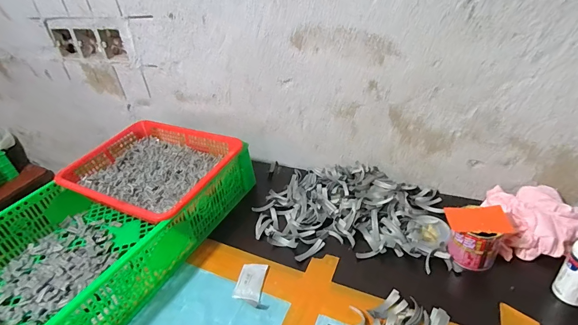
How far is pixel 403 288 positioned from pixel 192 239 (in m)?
0.356

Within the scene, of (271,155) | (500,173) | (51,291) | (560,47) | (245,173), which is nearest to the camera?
(560,47)

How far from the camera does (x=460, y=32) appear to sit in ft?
1.606

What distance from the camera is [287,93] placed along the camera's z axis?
2.205ft

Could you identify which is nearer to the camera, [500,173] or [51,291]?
[51,291]

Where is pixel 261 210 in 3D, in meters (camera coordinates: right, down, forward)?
(-0.051, 0.090, 0.639)

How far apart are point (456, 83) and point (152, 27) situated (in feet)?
1.984

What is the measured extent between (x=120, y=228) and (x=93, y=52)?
50.4 cm

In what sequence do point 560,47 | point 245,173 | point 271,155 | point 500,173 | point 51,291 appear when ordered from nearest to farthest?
point 560,47 → point 51,291 → point 500,173 → point 245,173 → point 271,155

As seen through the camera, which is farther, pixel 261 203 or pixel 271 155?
pixel 271 155

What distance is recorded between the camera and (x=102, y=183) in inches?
26.18

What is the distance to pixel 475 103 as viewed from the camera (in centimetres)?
53.5

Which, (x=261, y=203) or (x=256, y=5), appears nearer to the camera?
(x=256, y=5)

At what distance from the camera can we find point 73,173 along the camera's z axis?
651 mm

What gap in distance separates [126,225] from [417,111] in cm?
56.6

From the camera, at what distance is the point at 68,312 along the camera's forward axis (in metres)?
0.404

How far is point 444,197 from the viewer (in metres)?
0.643

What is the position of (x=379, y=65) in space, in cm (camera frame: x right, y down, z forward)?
(14.9, -16.1, 56.1)

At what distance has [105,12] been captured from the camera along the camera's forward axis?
757 mm

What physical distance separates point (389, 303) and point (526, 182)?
319 millimetres

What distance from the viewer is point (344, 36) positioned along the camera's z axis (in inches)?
22.08

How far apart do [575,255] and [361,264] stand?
270mm

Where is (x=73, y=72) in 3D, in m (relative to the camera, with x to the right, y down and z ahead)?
(-0.594, -0.249, 0.934)
